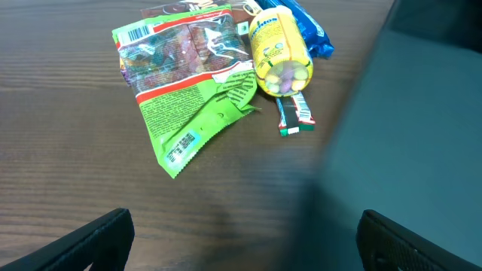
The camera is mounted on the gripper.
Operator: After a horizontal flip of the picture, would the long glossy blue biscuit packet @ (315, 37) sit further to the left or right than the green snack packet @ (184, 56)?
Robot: left
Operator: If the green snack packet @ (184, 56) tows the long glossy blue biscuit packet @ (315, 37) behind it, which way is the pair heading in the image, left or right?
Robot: left
